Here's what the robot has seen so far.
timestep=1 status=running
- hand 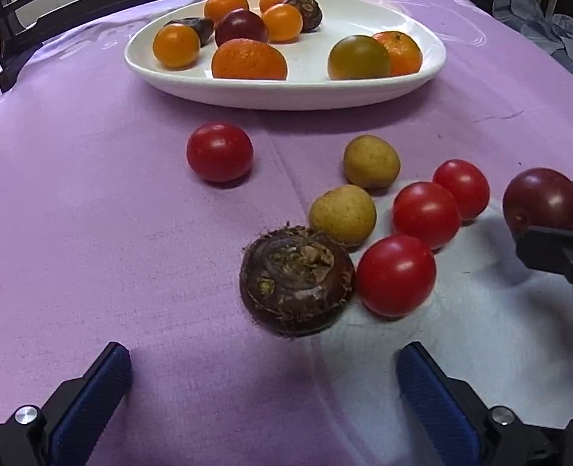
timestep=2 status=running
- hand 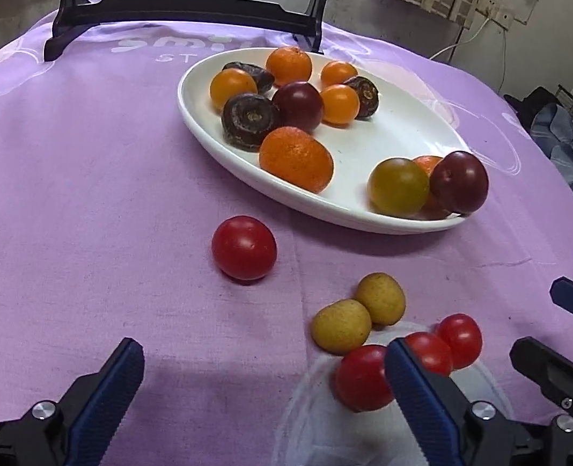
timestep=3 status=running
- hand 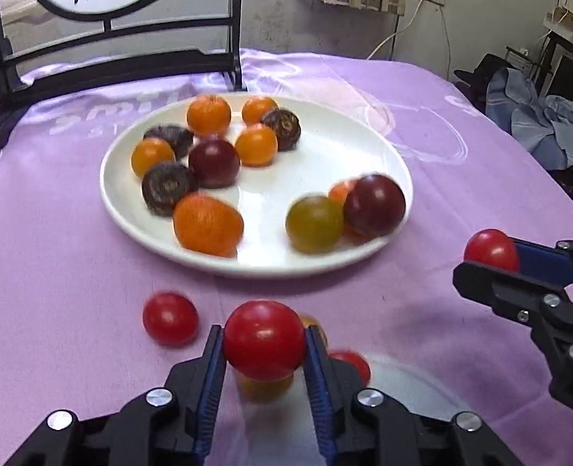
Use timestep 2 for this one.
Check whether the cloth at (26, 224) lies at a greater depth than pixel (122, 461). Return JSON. {"value": true}
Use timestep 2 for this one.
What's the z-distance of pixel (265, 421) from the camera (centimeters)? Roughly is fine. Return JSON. {"value_cm": 12}
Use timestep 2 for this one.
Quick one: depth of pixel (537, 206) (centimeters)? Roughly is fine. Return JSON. {"value_cm": 31}
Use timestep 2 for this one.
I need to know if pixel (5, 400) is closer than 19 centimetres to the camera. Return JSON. {"value": true}
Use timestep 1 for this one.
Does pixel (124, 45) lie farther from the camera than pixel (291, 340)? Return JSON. {"value": true}
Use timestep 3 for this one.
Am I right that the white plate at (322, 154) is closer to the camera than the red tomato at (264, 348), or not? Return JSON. {"value": false}
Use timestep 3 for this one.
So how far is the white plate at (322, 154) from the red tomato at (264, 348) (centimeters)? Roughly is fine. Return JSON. {"value_cm": 25}
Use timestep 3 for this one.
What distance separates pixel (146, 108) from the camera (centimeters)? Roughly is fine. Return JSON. {"value_cm": 36}
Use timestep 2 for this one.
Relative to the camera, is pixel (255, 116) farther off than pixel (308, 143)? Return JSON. {"value": true}
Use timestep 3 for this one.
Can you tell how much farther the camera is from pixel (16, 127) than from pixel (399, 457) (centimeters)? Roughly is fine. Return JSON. {"value_cm": 28}
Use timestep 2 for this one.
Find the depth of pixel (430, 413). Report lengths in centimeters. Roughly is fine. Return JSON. {"value_cm": 7}
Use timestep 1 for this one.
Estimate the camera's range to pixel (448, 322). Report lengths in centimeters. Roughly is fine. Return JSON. {"value_cm": 12}
